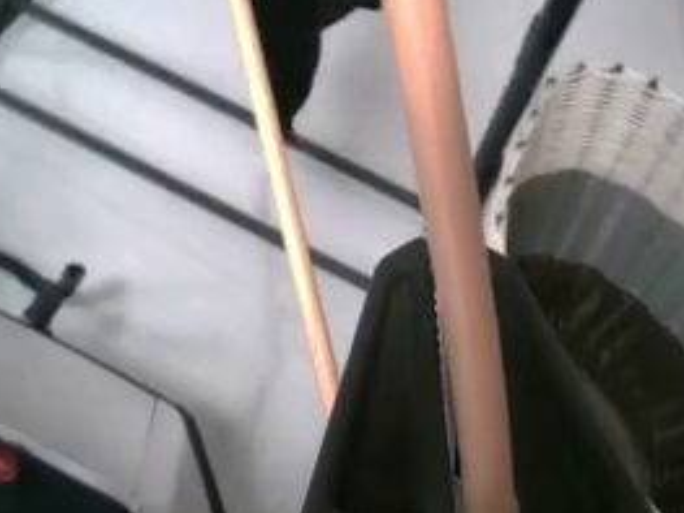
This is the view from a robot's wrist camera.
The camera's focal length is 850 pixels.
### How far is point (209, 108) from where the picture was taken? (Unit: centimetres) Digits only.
119.7

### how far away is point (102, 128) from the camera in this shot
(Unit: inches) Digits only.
45.9

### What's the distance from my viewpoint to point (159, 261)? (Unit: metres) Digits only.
1.102

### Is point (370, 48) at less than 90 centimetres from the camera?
no

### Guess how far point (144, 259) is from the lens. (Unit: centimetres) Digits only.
109.9

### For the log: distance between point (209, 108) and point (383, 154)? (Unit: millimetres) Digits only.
252

